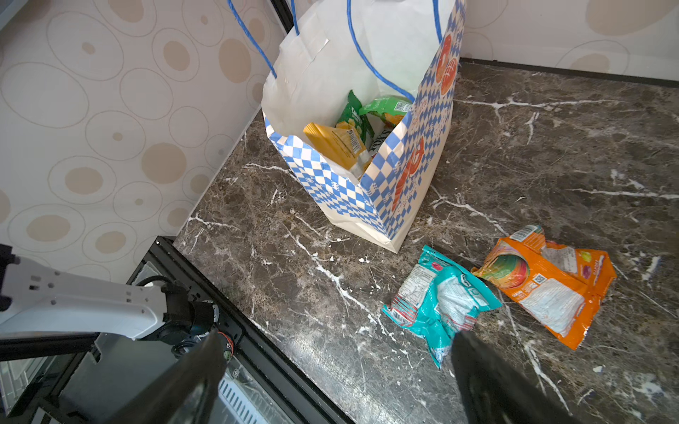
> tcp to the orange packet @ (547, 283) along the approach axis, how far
7.2 in
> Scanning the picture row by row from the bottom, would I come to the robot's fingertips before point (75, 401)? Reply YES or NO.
NO
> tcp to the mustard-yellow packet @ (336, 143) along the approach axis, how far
11.1 in
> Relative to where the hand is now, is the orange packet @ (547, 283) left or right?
right
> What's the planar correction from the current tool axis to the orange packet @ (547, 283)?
11.0 in to the right / 5.4 in down
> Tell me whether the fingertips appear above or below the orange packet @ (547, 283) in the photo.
below
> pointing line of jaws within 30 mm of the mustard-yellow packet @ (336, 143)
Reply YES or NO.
YES
